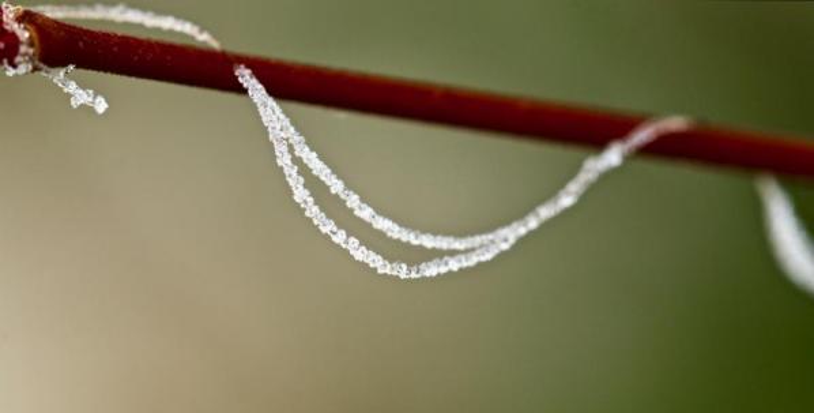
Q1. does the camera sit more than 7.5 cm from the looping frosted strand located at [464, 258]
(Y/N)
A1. Y.

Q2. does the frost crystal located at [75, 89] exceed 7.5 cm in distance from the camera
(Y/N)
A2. Y.

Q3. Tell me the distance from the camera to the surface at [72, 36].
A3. 14.2 cm.

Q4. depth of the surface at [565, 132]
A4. 12.6 cm.

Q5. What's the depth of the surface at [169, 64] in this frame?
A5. 13.8 cm.

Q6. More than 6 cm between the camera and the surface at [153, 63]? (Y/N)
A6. Y.

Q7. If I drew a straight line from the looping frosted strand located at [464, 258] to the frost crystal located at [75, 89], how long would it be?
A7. 4.6 cm.

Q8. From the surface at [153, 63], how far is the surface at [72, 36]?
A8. 0.9 cm.

